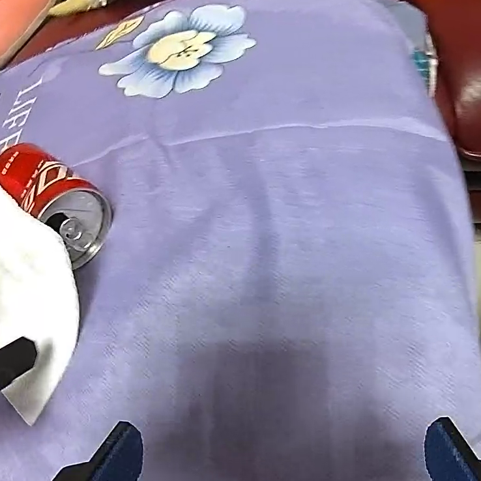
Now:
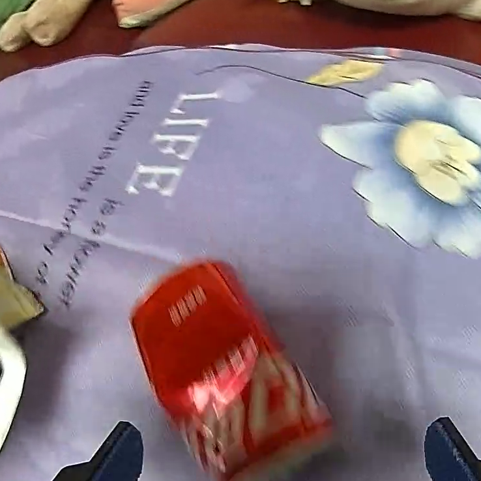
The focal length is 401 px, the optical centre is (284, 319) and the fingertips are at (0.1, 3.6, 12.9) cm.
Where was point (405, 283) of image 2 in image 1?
[152, 118]
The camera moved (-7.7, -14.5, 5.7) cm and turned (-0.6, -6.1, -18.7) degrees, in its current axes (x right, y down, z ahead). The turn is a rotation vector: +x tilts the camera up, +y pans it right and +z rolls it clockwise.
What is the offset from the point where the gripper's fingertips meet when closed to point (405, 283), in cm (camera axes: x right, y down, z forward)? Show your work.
In image 1: (152, 118)
Lens distortion: too large to triangulate
Depth by eye ≈ 19.8 cm
Right of the camera ≈ 6.2 cm
Down from the camera ≈ -1.9 cm
Offset = (right, down, depth) - fingertips = (6.2, -1.9, 19.8) - (0.1, 3.6, 12.9) = (6.1, -5.5, 6.9) cm
If I closed now, would that point be between the fingertips? no
